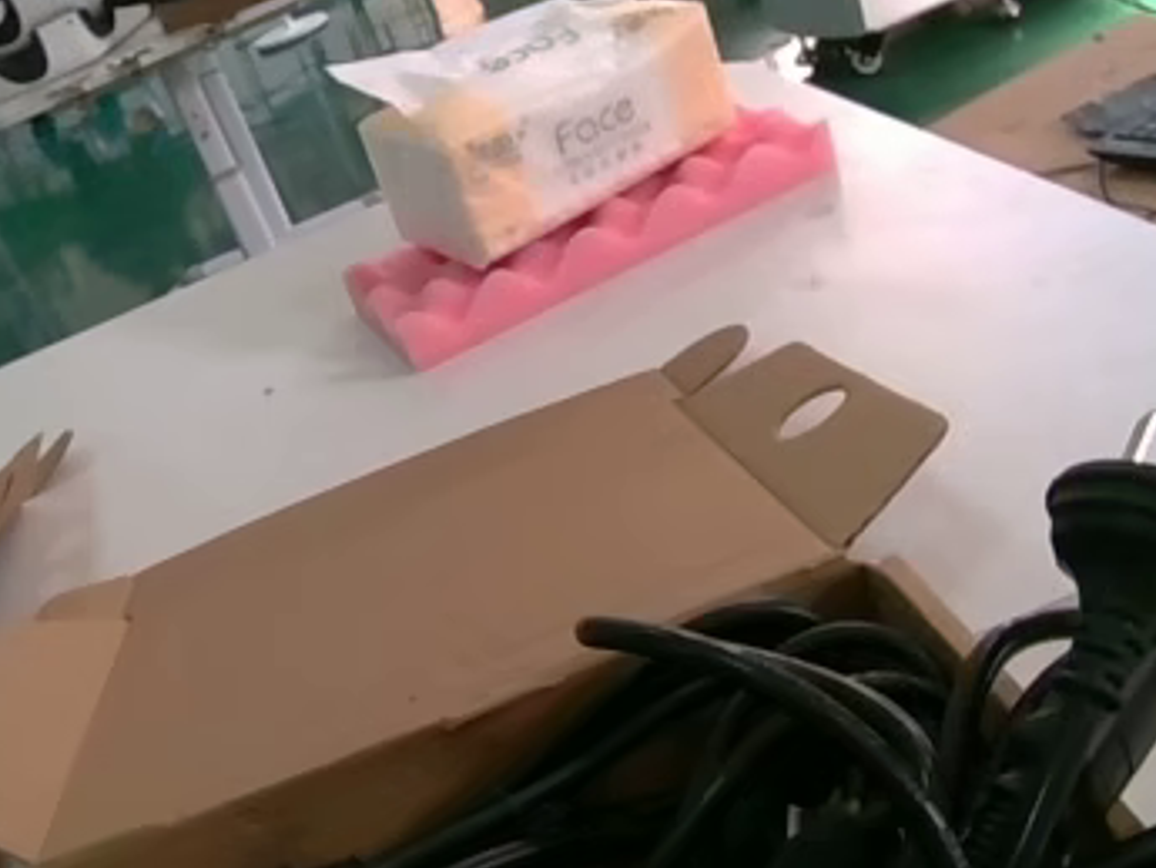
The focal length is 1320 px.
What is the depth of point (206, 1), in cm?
182.6
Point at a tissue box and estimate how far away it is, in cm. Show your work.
Location: (527, 118)
Opposite edges: (380, 177), (722, 70)
Apparent size = √((722 − 380)² + (177 − 70)²) = 358 px
Real size ≈ 17.2 cm
Depth = focal length × real size ÷ apparent size = 1320 × 17.2 ÷ 358 = 63.4 cm
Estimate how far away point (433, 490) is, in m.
0.497
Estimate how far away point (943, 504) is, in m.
0.405
